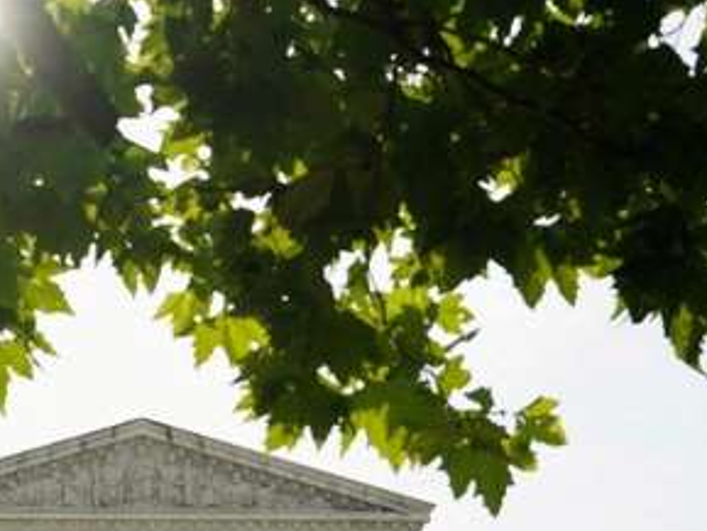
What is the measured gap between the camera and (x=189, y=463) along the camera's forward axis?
5264 centimetres

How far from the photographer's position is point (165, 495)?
5180 centimetres

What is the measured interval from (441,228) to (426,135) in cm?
32

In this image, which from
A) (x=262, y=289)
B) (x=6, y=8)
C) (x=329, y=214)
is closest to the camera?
(x=6, y=8)

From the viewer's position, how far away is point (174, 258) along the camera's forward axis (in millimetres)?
6707

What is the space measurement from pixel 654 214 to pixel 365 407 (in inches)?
69.7

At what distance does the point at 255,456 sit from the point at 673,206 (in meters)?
48.5

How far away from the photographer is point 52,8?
5513mm

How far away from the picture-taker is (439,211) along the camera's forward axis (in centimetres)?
485

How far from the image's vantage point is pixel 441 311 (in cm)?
685

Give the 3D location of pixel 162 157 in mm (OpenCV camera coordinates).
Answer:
(-861, -488, 6706)

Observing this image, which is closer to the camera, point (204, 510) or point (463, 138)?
point (463, 138)

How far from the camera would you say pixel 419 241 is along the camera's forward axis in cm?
496

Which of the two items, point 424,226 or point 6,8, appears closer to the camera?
point 6,8

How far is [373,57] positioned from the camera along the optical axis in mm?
4720

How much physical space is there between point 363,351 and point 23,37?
219cm

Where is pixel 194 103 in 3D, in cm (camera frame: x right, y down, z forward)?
(-49, -50, 458)

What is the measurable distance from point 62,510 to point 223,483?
5.89 m

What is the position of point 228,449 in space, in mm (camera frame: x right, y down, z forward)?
(-4444, 6576, 52883)

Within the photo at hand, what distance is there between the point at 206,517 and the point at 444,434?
45961 mm

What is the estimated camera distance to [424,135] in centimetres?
477

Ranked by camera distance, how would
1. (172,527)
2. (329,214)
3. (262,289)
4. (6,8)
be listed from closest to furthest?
(6,8), (329,214), (262,289), (172,527)

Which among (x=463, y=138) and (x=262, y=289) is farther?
(x=262, y=289)
